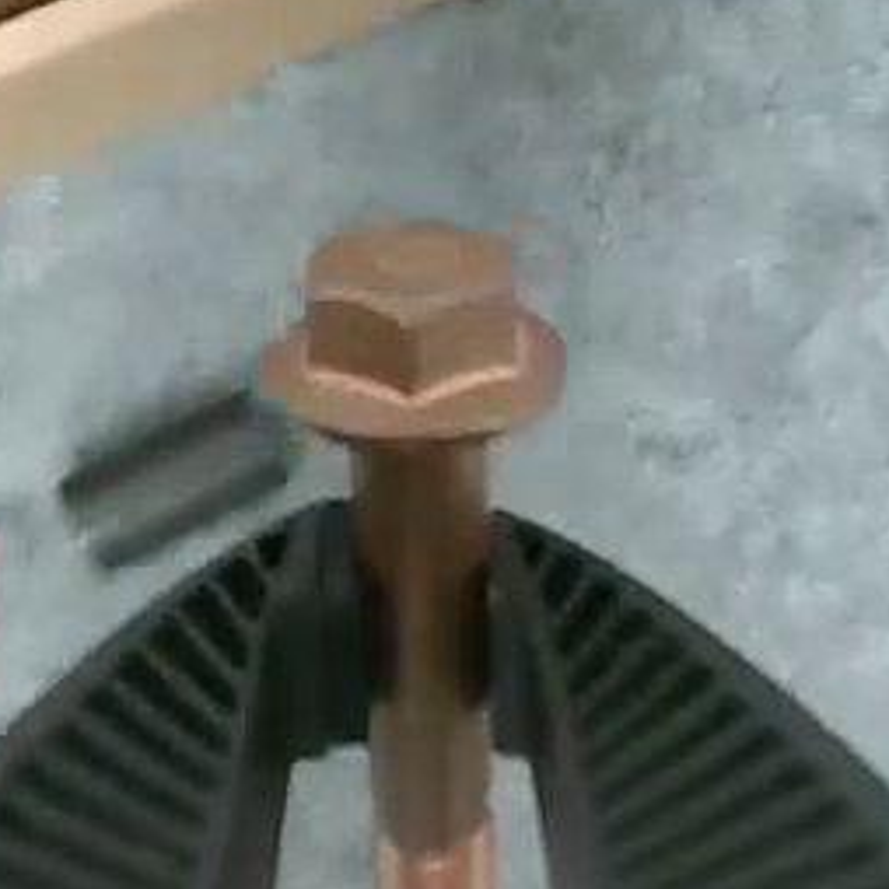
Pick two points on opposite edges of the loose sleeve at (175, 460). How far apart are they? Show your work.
Actual size ≈ 1.9 cm
Edges: (149, 409), (209, 524)
Size in the image = sqrt((209 - 149)^2 + (524 - 409)^2) = 130 px
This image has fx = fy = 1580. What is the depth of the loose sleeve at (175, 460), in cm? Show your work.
Depth = focal length * actual size / size in the image = 1580 * 1.9 / 130 = 23.1 cm
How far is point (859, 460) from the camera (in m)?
0.248
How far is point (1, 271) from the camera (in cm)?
22.1
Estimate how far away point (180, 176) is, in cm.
22.3
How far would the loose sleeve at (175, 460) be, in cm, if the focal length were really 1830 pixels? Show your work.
Depth = focal length * actual size / size in the image = 1830 * 1.9 / 130 = 26.7 cm
